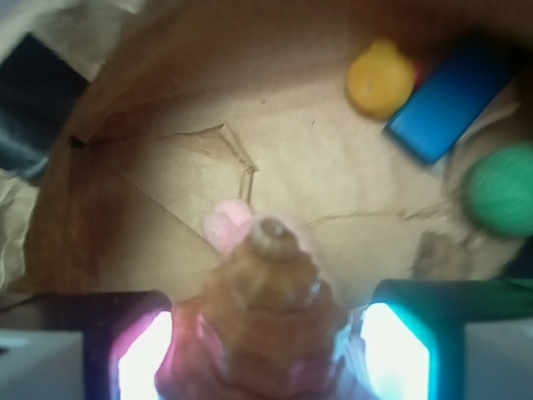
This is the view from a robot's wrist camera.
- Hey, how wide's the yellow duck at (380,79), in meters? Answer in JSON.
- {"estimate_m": 0.034}
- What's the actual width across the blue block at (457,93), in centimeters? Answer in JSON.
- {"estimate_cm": 3.0}
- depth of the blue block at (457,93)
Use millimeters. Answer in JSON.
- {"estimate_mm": 156}
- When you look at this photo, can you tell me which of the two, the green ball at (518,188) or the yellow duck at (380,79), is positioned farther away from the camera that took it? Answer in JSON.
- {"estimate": "yellow duck"}
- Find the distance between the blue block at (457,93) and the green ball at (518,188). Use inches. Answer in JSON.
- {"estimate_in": 2.1}
